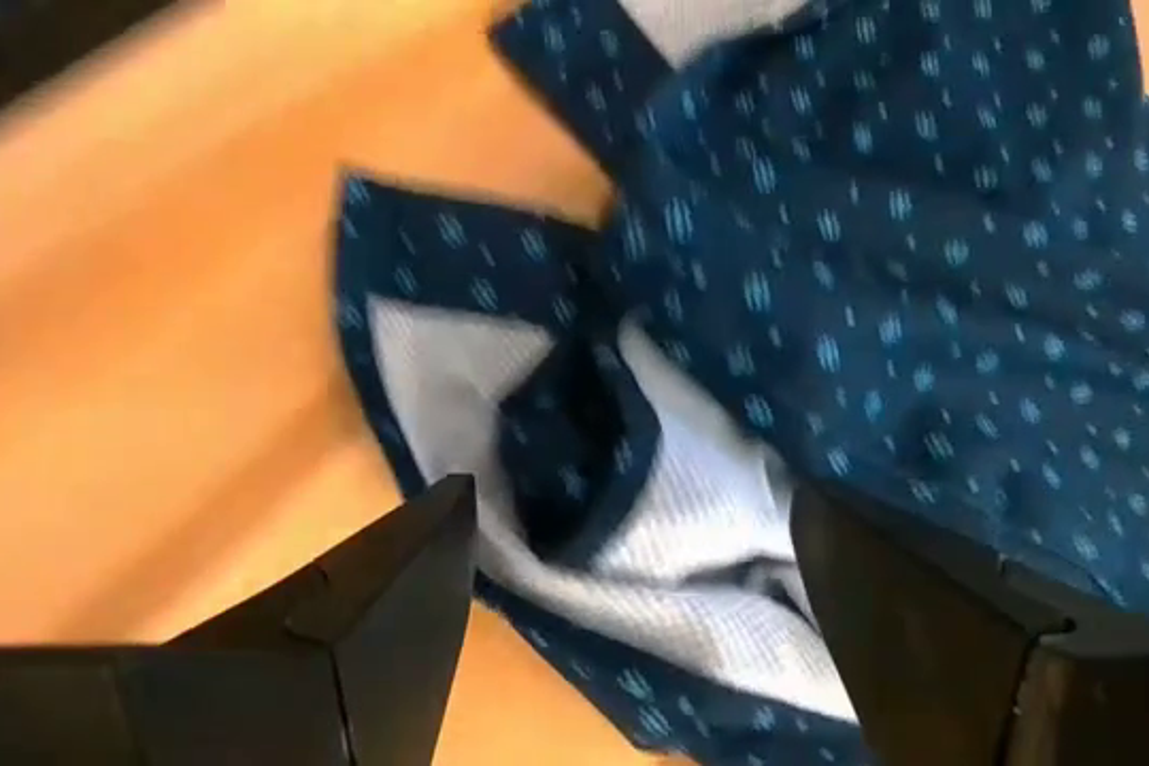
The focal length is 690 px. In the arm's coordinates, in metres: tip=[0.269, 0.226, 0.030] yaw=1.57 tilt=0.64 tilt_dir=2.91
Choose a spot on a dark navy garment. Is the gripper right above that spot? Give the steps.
Dark navy garment: pixel (918, 245)
Where the gripper would land: (613, 513)
Offset right in the image ≈ 0.076 m
Offset up in the image ≈ 0.065 m
Image right, in the arm's axes = (cos(yaw), sin(yaw)) = (cos(1.57), sin(1.57)) = (0.001, 1.000)
Image up, in the arm's axes = (-sin(yaw), cos(yaw)) = (-1.000, 0.001)
Move = offset right * image right + offset up * image up = 0.076 * (0.001, 1.000) + 0.065 * (-1.000, 0.001) = (-0.065, 0.076) m
New position = tip + move = (0.269, 0.226) + (-0.065, 0.076) = (0.204, 0.302) m
Length of the move = sqrt((-0.065)^2 + 0.076^2) = 0.100 m
Lined up (within 0.02 m)? 0.100 >= 0.02, so no
